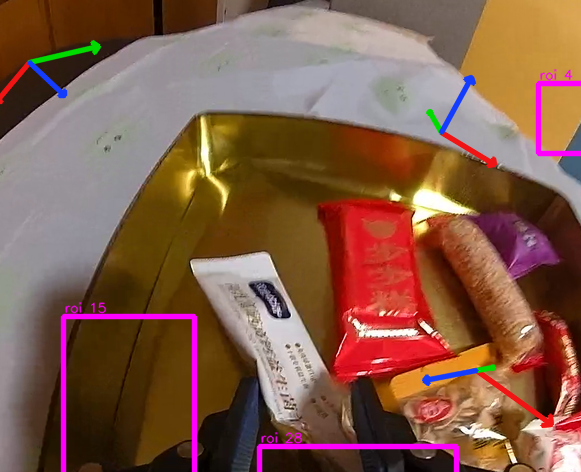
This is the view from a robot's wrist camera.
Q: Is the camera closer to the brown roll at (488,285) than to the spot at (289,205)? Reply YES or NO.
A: YES
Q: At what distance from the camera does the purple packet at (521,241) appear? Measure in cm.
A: Along the camera's viewing axis, the purple packet at (521,241) is 17.9 centimetres out.
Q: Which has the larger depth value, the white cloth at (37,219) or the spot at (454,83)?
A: Comparing the white cloth at (37,219) with the spot at (454,83), the object at greater depth is the spot at (454,83).
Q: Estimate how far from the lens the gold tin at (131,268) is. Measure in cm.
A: The camera sees the gold tin at (131,268) at a depth of 14.8 centimetres.
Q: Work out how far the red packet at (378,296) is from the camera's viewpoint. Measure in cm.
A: The distance between the camera and the red packet at (378,296) comes out to 15.5 centimetres.
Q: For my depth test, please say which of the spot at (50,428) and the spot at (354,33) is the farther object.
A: Of the pair the spot at (50,428) and the spot at (354,33), the one farther out is the spot at (354,33).
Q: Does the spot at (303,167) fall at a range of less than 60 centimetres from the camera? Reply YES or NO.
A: YES
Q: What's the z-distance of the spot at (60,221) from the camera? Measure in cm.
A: Seen from the camera, the spot at (60,221) lies at a depth of 19.8 centimetres.
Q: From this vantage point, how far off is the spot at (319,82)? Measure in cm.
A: From the lens, the spot at (319,82) is about 33.3 centimetres away.
